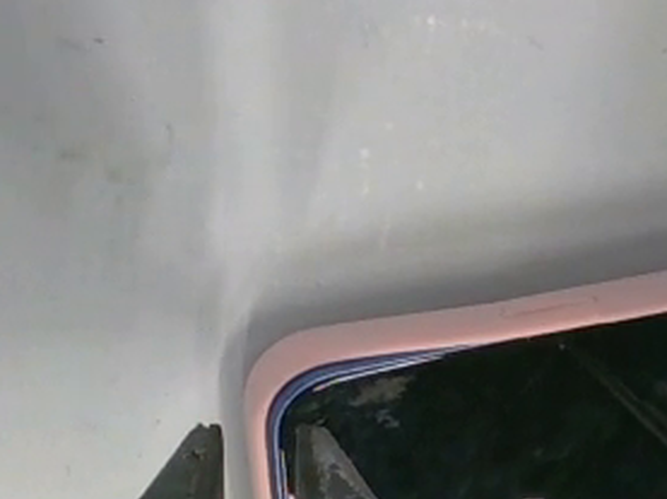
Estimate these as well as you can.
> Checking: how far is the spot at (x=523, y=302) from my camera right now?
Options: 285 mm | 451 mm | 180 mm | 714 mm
180 mm
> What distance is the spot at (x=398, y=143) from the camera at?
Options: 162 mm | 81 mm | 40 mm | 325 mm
162 mm
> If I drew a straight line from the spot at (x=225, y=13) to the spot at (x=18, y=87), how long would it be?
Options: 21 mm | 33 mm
33 mm
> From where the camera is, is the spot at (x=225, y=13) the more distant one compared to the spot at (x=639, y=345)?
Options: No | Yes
No
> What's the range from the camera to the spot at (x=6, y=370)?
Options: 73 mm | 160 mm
160 mm
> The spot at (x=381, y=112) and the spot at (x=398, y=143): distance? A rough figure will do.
6 mm
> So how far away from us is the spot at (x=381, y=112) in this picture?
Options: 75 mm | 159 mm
159 mm
